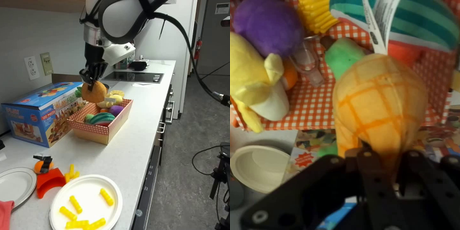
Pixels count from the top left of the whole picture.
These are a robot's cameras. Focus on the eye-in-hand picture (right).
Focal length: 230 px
Operator: Judging from the image, how far is the green plush at pixel [343, 54] from the purple plush at pixel [268, 26] (meters)? Just the number.
Robot: 0.095
Operator: Would you say the striped watermelon plush at pixel [423, 26] lies more than 0.1 m from where the camera is? Return a boolean.
Robot: True
Operator: I want to know how far the purple plush at pixel [268, 26] is from the camera. Answer in meters. Just the number.
Robot: 0.238
